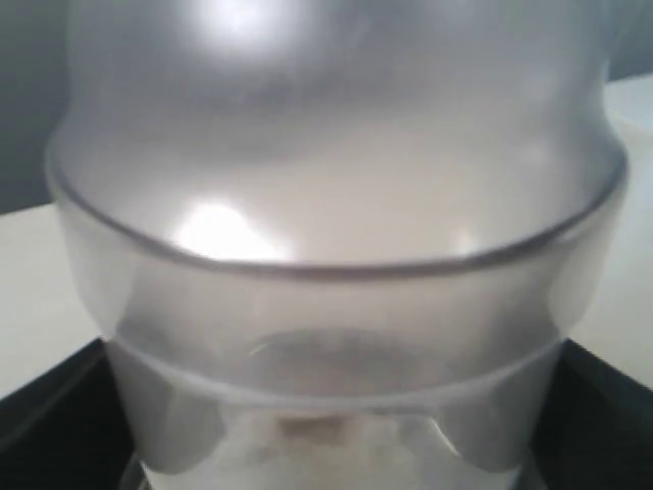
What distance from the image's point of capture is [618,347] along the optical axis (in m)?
0.386

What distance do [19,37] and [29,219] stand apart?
33.7cm

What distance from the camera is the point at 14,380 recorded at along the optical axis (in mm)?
326

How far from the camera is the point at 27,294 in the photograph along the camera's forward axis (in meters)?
0.386

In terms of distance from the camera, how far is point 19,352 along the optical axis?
0.342 m

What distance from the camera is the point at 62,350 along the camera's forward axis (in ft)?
1.138

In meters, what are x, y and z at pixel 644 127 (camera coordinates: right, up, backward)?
(0.464, 0.138, -0.736)

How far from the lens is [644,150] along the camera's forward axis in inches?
26.95

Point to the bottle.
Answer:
(337,256)

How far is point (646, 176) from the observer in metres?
0.622

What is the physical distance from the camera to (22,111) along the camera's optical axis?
71.3 centimetres

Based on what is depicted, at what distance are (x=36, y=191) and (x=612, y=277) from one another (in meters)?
0.783

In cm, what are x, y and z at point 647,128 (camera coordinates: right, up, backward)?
(46.6, 13.6, -73.2)
